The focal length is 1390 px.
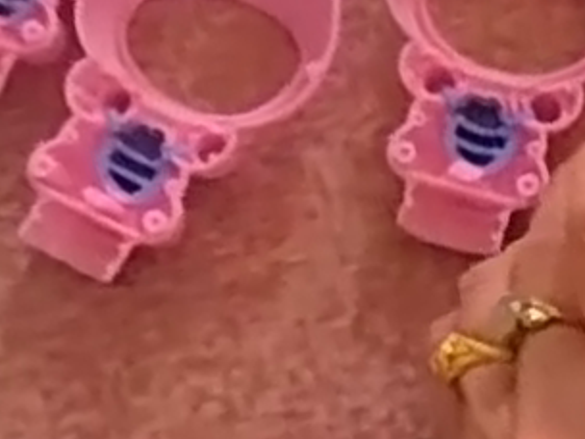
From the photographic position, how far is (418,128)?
321 millimetres

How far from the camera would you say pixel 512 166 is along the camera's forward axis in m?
0.320

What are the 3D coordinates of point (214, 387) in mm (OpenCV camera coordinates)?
(-17, 38, 328)

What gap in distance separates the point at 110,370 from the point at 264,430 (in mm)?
38

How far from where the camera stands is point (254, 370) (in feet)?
1.076

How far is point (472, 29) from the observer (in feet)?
1.122

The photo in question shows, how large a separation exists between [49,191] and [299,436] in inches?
3.10

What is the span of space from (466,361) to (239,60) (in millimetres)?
109

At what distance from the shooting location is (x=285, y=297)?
33.2 cm

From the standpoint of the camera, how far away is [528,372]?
0.854 feet

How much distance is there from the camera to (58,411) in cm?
33.2

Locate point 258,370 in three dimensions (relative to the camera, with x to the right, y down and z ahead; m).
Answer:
(-0.007, 0.035, 0.328)

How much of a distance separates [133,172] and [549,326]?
4.60 inches

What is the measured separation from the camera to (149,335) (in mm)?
333

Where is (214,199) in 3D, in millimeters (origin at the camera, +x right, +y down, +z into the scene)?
(-18, -5, 339)

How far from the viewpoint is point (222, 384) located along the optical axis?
32.8 cm
